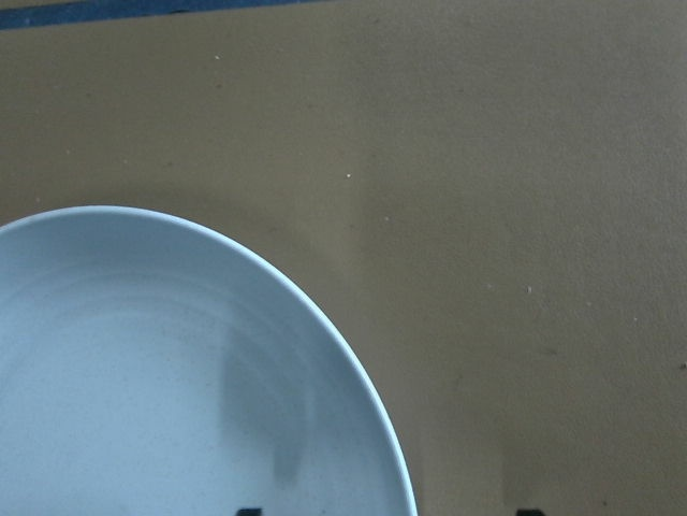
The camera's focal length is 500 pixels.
**Question:** Distance of point column 263, row 217 from the lens?
(a) 37.9 centimeters
(b) 19.2 centimeters
**Answer:** b

**Question:** Please tell me the depth of point column 362, row 40 as seen from the camera.
(a) 74.7 centimeters
(b) 30.1 centimeters
(c) 19.1 centimeters
(d) 47.4 centimeters
**Answer:** c

**Question:** Estimate the camera's range to point column 457, row 479.
(a) 43.2 centimeters
(b) 17.1 centimeters
(c) 27.2 centimeters
(d) 68.8 centimeters
**Answer:** b

**Question:** distance from camera to point column 90, row 392?
(a) 19.3 centimeters
(b) 11.1 centimeters
**Answer:** a

**Question:** Along the viewing direction, how far away is point column 602, row 439?
(a) 16.3 centimeters
(b) 10.7 centimeters
**Answer:** a

